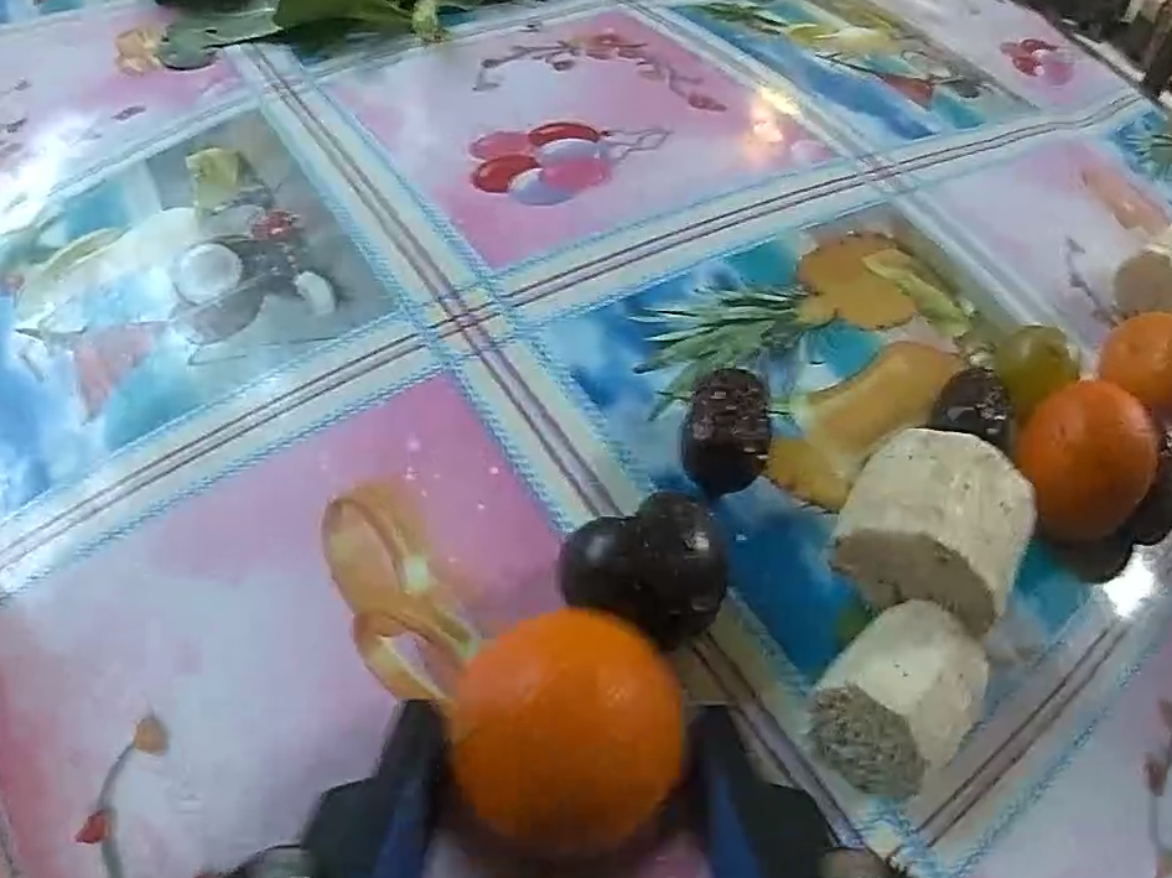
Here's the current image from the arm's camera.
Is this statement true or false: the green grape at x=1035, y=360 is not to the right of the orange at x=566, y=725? False.
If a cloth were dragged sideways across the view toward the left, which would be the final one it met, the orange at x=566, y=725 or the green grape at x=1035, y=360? The orange.
